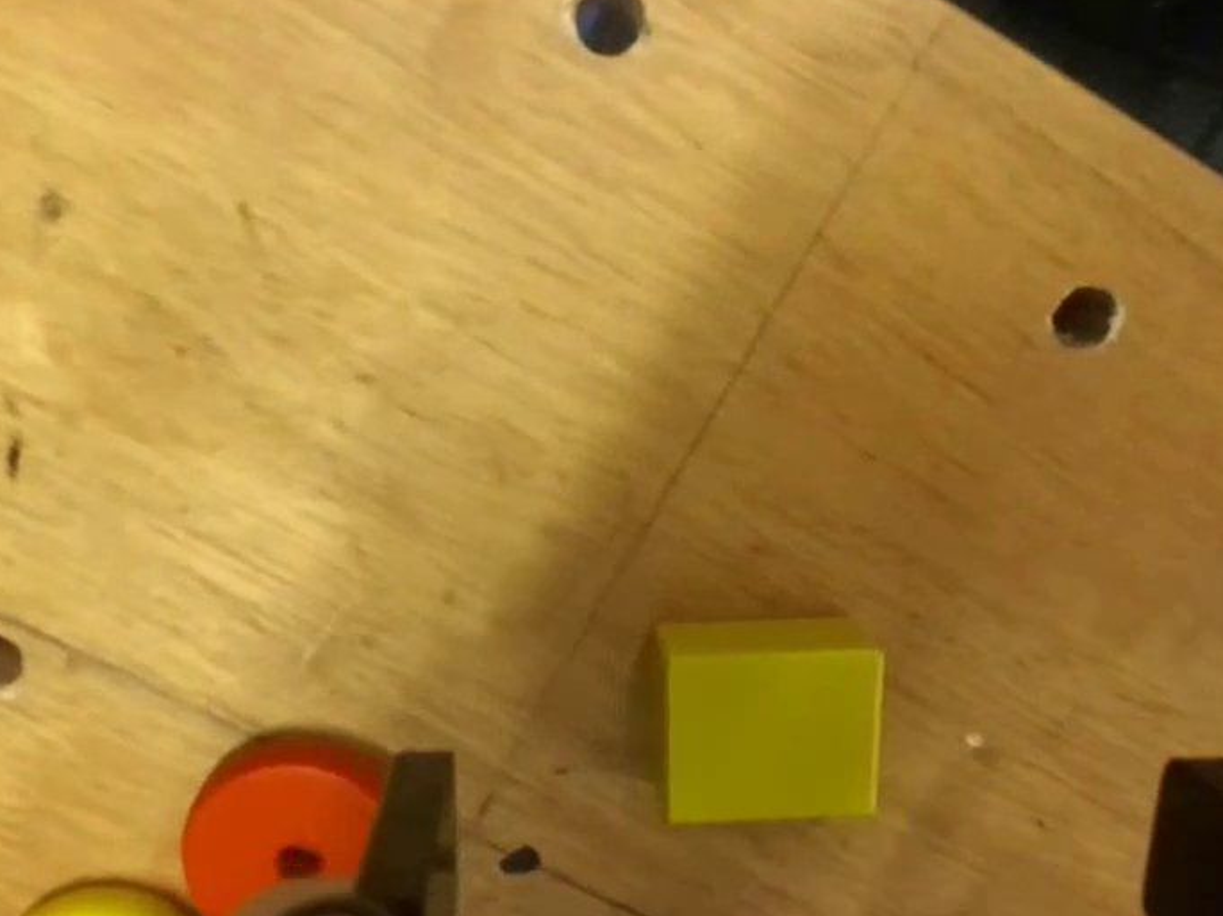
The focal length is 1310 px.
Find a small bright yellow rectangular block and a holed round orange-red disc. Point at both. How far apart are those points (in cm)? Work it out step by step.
Small bright yellow rectangular block: pixel (768, 686), depth: about 18.3 cm
Holed round orange-red disc: pixel (293, 793), depth: about 19.4 cm
Offset across the image: about 7.0 cm
Depth offset = 19.4 - 18.3 = 1.1 cm
Total distance = sqrt(offset across the image^2 + depth offset^2) = sqrt(7.0^2 + 1.1^2) = 7.1 cm
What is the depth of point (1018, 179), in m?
0.175
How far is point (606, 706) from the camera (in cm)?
19.9
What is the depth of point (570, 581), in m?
0.192
